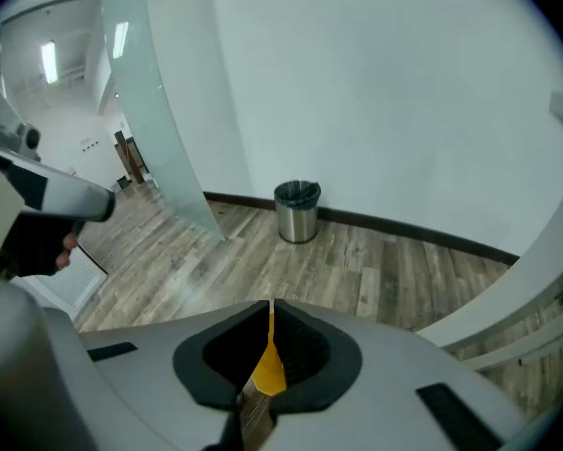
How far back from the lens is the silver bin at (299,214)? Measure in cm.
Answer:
Approximately 76.3 centimetres.
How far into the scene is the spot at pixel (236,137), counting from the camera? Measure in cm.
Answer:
Approximately 88.6 centimetres.
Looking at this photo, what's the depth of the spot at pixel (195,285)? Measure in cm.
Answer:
Approximately 73.7 centimetres.
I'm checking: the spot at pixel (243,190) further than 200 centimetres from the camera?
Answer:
No.
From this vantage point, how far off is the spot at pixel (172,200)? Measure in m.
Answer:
Approximately 1.067 metres.
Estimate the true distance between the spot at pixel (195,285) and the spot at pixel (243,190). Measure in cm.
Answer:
Approximately 77.3 centimetres.
